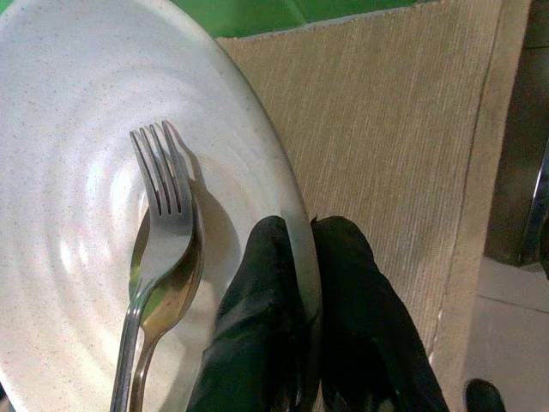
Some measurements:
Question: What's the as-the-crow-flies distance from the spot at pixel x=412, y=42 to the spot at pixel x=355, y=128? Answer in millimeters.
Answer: 49 mm

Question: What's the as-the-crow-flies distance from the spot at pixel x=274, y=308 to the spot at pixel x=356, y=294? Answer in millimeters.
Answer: 15 mm

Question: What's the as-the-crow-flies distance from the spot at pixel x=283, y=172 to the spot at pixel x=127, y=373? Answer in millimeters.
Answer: 117 mm

